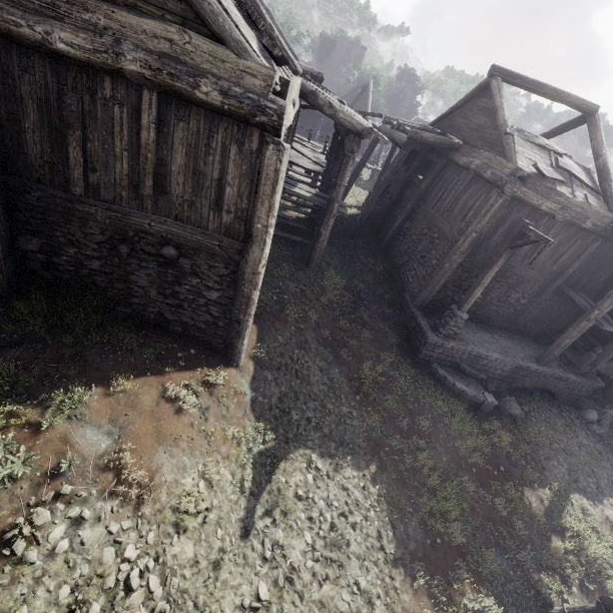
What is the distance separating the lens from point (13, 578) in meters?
3.62

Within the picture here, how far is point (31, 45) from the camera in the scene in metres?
4.71

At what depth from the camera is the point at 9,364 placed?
5.31 meters

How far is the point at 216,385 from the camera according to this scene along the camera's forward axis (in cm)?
733

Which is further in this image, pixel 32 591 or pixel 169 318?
pixel 169 318

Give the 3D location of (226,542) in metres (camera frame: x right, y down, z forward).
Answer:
(-1.51, 4.48, 6.03)

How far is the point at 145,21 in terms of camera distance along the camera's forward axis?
460cm

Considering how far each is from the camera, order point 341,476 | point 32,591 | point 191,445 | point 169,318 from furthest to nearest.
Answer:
point 341,476 → point 169,318 → point 191,445 → point 32,591

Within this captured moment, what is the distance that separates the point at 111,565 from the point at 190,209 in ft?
18.4

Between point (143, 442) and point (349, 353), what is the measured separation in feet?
24.4

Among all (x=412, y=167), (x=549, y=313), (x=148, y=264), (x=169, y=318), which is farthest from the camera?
(x=412, y=167)

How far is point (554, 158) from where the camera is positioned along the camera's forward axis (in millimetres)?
12425

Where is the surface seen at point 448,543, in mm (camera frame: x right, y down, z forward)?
(3652, 6112, 8285)

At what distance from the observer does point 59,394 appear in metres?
5.16

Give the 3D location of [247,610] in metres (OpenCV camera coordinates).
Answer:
(-1.06, 5.49, 5.73)

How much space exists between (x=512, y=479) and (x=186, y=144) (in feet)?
43.1

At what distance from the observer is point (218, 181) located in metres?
5.71

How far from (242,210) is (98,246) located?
3053 millimetres

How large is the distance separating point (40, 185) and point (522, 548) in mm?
14405

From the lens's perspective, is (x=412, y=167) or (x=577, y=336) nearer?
(x=577, y=336)

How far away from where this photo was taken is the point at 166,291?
6.84 m

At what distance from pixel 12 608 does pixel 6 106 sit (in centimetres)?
695
